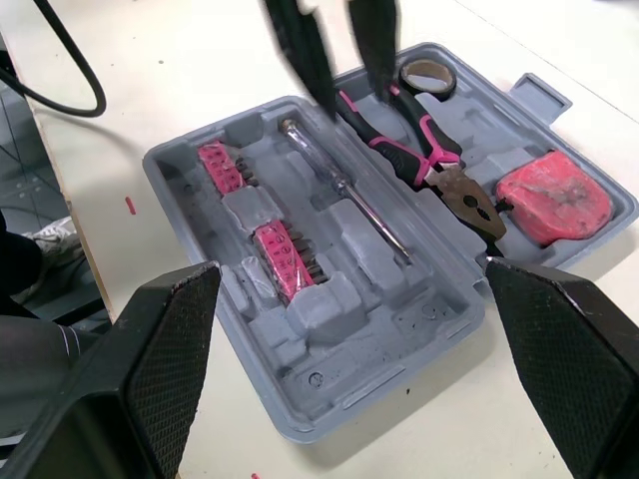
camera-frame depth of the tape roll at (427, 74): 307 millimetres
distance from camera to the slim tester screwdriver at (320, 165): 261 millimetres
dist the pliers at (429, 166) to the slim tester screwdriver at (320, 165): 71 millimetres
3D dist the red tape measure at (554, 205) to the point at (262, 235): 174 millimetres
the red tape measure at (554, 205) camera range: 229 millimetres
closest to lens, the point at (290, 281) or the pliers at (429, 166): the point at (290, 281)
